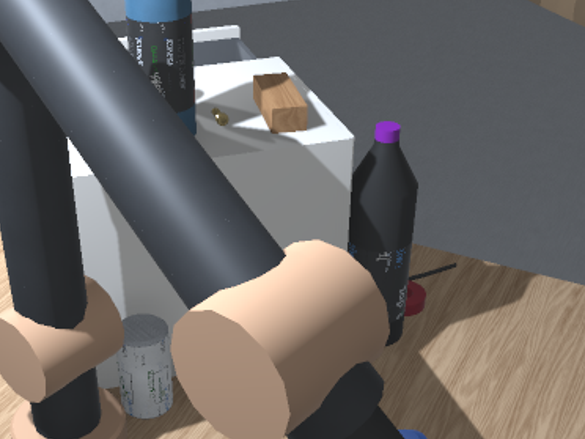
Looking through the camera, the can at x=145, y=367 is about 42.7 in away.
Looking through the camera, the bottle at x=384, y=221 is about 46.2 in away.
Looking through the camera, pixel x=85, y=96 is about 27.5 in away.
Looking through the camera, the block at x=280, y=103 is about 44.4 in away.
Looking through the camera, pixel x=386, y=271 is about 47.7 in away.
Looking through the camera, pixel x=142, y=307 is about 44.7 in away.
